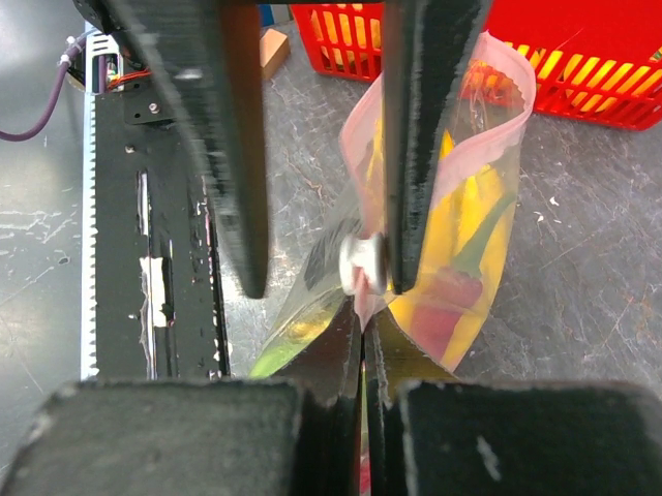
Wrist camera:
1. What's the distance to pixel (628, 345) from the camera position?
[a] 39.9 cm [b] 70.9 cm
a
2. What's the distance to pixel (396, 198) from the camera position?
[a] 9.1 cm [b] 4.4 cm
a
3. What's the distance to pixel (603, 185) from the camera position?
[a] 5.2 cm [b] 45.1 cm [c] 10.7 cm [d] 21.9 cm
b
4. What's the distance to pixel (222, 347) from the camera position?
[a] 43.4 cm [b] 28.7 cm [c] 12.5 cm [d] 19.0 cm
a
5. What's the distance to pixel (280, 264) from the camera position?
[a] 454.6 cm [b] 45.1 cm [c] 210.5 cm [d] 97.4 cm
b
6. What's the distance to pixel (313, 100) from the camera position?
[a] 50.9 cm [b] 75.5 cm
a
